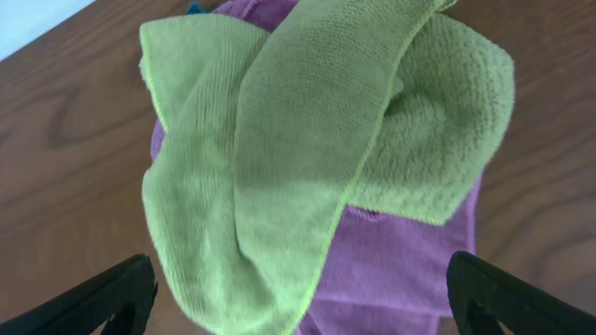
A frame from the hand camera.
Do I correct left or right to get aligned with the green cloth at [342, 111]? It's right for the green cloth at [342, 111].
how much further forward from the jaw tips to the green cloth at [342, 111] 6.8 cm ahead.
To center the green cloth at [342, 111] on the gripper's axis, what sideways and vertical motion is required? Go 2.2 cm right and 3.6 cm up.
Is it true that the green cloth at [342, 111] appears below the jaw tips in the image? No.
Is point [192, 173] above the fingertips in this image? Yes.
